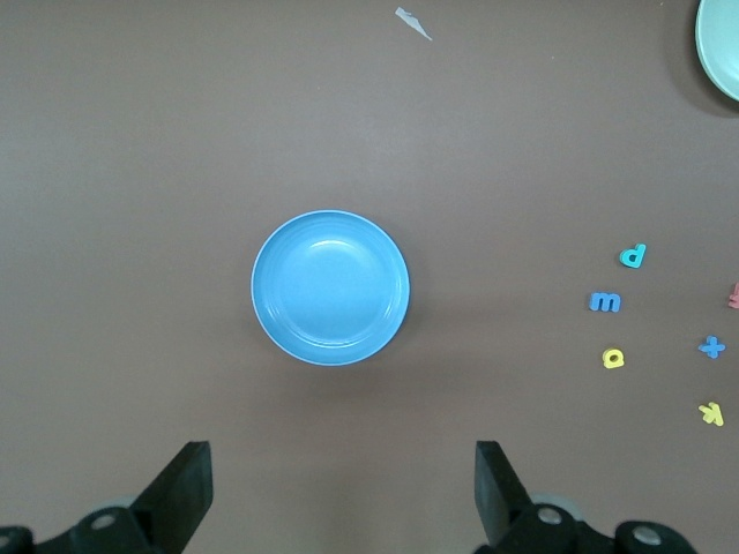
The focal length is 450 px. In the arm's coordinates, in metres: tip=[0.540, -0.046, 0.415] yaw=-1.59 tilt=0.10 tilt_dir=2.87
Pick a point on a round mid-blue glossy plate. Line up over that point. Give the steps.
Round mid-blue glossy plate: at (329, 276)
Spot straight below the gripper: (373, 271)
Error right in the image ~ -0.057 m
Error up in the image ~ -0.006 m
Image right, in the arm's axes = (cos(yaw), sin(yaw)) = (cos(-1.59), sin(-1.59)) = (-0.019, -1.000)
Image up, in the arm's axes = (-sin(yaw), cos(yaw)) = (1.000, -0.019)
Move = error right * image right + error up * image up = -0.057 * (-0.019, -1.000) + (-0.006) * (1.000, -0.019) = (-0.005, 0.057) m
New position = tip + move = (0.540, -0.046) + (-0.005, 0.057) = (0.535, 0.011) m
Distance to move = sqrt((-0.005)**2 + 0.057**2) = 0.057 m
Already lined up (within 0.02 m)? 0.057 >= 0.02, so no
